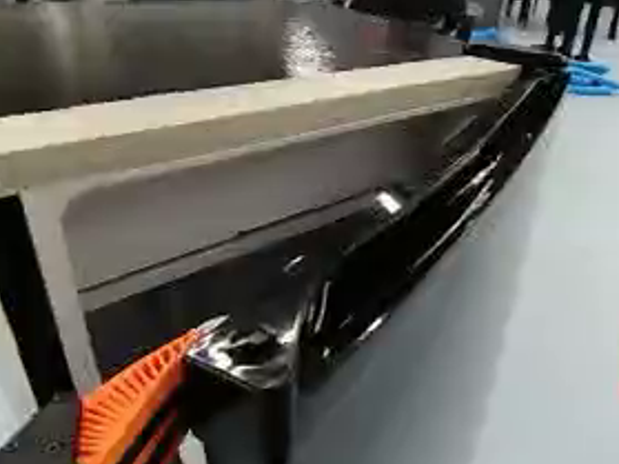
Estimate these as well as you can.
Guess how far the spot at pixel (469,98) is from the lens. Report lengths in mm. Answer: 445mm, roughly.
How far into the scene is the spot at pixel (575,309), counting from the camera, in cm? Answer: Around 138.0cm.
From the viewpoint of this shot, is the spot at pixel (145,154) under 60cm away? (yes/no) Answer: Yes.
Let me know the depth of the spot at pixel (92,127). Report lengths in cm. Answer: I'd estimate 28.7cm.
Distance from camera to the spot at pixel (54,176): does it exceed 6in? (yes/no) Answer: Yes.
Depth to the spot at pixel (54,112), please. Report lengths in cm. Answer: Somewhere near 30.1cm.
